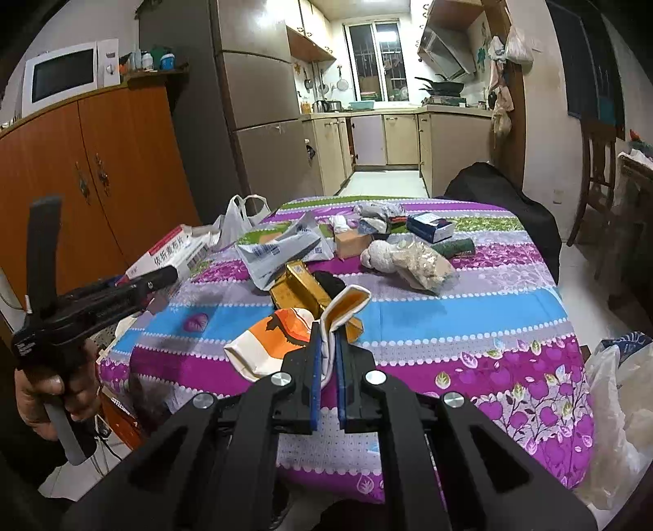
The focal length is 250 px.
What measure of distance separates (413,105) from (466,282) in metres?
3.492

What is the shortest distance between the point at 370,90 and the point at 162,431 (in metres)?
3.893

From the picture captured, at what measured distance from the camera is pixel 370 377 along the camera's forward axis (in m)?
0.079

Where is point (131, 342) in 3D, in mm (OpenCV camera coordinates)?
(-300, 112, 279)

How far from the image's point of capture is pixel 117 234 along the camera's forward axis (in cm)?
62.8

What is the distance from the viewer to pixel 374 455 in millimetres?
151

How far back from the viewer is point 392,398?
0.068 meters

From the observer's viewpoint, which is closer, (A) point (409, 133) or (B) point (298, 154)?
(B) point (298, 154)

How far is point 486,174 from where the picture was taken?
122.0 cm

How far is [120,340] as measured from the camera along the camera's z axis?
0.285 meters

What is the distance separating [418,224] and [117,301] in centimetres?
42.6

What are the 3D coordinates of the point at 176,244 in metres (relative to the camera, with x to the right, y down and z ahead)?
(-0.185, -0.030, 0.261)

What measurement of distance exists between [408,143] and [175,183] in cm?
279.1

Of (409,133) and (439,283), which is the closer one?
(439,283)

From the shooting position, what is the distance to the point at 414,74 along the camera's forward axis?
251.5 cm

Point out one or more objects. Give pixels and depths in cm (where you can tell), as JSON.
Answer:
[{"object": "dark blue box", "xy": [429, 227], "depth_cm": 38.5}, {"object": "white plastic bag", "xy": [620, 408]}, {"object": "gold box", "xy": [302, 286], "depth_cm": 27.0}, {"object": "flowered tablecloth", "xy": [449, 322], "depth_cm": 24.9}]

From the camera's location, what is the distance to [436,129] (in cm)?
137.2

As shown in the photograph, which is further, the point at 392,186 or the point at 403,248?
the point at 392,186
